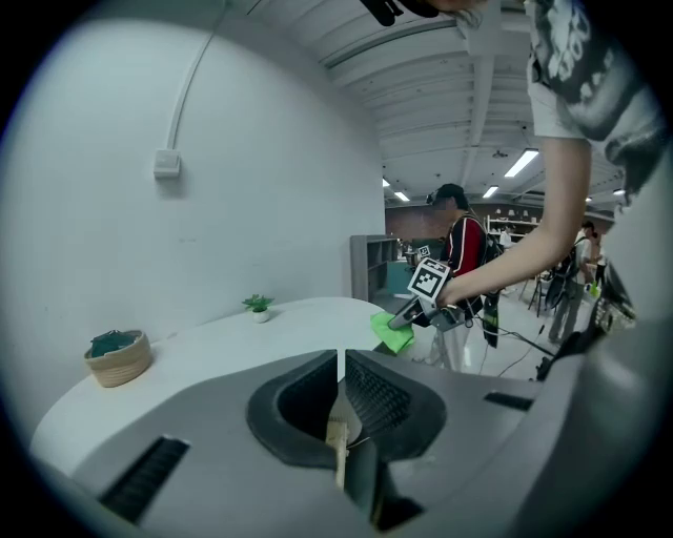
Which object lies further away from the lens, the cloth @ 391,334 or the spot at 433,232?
The spot at 433,232.
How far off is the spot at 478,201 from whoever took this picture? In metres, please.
3.840 meters.
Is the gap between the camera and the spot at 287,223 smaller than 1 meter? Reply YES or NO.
YES.
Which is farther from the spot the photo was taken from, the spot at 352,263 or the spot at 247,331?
The spot at 352,263.
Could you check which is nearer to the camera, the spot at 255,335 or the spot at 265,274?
The spot at 255,335.
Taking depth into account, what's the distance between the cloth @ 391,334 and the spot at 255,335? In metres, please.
0.404 meters.
